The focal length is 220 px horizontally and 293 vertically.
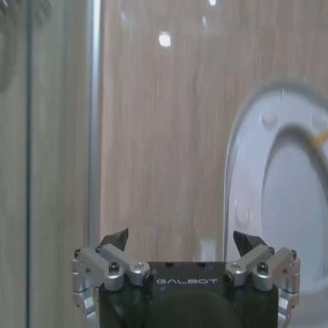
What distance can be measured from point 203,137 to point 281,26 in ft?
1.441

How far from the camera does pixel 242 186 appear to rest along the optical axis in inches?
21.02

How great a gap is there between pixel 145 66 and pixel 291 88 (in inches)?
19.83

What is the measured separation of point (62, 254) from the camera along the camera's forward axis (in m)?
0.668

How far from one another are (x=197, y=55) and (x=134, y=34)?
246 mm

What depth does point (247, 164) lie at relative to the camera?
54.8 centimetres

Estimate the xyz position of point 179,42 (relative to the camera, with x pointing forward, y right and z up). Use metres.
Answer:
(0.841, 0.057, 0.346)

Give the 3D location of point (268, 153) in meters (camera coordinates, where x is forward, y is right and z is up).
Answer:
(0.552, 0.264, 0.020)

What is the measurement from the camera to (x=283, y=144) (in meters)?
0.584

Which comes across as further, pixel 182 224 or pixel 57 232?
pixel 182 224

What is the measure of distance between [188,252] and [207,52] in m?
0.575

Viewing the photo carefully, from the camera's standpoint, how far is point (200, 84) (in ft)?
2.758

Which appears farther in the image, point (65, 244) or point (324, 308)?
point (65, 244)

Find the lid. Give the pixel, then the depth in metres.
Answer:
[297,198], 0.572 metres

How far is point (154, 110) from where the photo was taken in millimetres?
840

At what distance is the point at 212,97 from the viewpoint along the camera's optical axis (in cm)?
84.0

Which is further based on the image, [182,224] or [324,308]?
[182,224]

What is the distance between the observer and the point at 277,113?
571mm
